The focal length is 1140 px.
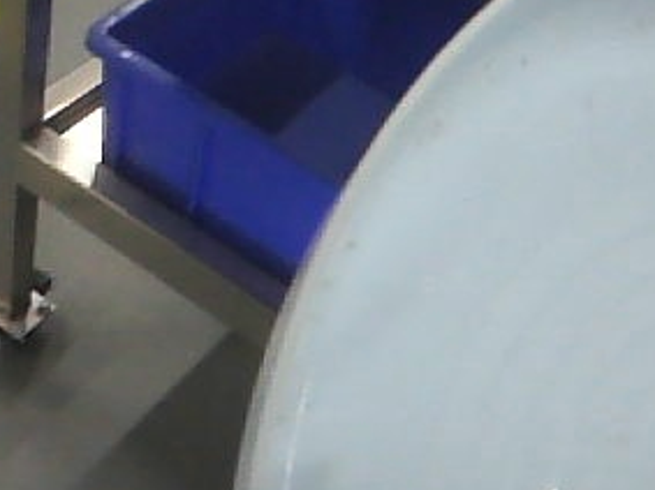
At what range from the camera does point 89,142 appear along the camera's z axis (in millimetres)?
1119

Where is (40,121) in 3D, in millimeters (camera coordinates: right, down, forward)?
(-280, -122, 1108)

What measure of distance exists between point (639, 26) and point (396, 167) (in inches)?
1.92

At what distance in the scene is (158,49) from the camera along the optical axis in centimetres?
108.9

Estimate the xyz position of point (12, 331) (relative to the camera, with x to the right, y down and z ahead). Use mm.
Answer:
(-359, 99, 1280)

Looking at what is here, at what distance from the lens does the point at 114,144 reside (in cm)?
107.6

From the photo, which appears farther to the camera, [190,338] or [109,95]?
[190,338]

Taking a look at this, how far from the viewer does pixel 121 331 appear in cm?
144.4

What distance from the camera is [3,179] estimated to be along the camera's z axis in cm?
113.3

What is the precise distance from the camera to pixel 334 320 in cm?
14.1

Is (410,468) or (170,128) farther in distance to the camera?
(170,128)

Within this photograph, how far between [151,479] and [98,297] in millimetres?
284

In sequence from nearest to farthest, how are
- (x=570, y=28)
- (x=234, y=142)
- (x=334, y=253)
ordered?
(x=334, y=253), (x=570, y=28), (x=234, y=142)

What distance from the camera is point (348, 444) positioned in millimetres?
143

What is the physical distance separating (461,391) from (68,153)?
991 mm

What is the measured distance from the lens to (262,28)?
1.257 meters

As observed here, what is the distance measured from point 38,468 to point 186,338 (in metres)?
0.275

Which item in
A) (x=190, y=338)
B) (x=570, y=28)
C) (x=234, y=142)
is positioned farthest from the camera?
(x=190, y=338)

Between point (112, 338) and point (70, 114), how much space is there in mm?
381

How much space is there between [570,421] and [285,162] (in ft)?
2.664

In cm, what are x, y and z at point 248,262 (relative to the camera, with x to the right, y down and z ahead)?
(-7.2, 1.6, 105.7)

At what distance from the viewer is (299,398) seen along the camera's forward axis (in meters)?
0.134

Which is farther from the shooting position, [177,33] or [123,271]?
[123,271]
